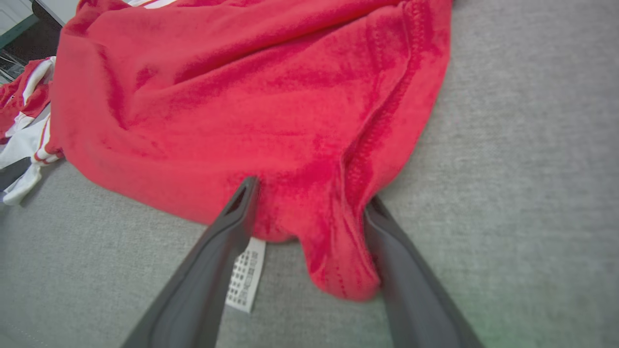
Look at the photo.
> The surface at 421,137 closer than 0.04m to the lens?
no
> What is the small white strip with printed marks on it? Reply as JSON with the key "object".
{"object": "care label"}
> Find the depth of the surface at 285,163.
0.116m
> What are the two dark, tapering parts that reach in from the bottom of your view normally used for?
Gripping and picking up objects
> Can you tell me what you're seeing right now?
A piece of soft red fabric lies on a grey surface with its edge bunched up between my two dark gripper fingers, and some red and white cloth is off to the left.
